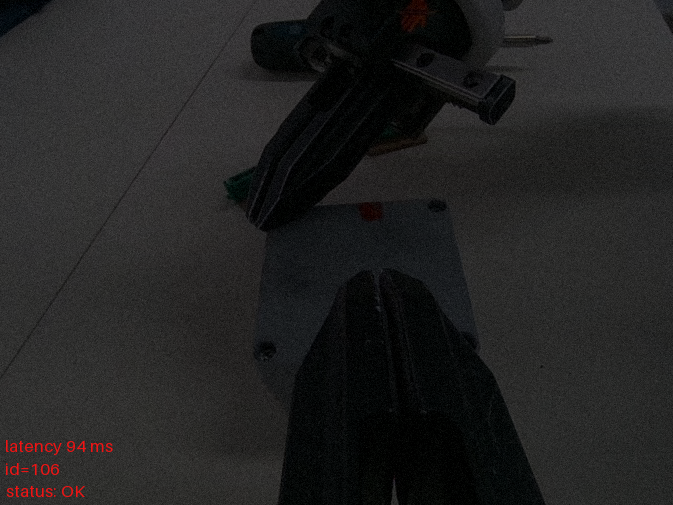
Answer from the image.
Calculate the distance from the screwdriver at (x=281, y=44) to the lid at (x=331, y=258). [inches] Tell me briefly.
Straight-line distance, the screwdriver at (x=281, y=44) to the lid at (x=331, y=258): 9.9 inches.
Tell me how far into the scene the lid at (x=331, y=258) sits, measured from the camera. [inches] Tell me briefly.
From the viewpoint of this photo, the lid at (x=331, y=258) is 5.7 inches away.
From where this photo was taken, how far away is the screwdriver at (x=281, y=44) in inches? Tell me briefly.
From the lens, the screwdriver at (x=281, y=44) is about 12.9 inches away.
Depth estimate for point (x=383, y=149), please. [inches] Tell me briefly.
The distance between the lens and point (x=383, y=149) is 10.9 inches.
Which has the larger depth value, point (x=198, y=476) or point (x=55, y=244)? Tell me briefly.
Depth comparison of point (x=198, y=476) and point (x=55, y=244): the farther is point (x=55, y=244).
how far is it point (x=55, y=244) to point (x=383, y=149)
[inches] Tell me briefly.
The vector from point (x=55, y=244) to point (x=383, y=149) has a length of 9.0 inches.
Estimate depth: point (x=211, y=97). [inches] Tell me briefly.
Point (x=211, y=97) has a depth from the camera of 14.1 inches.
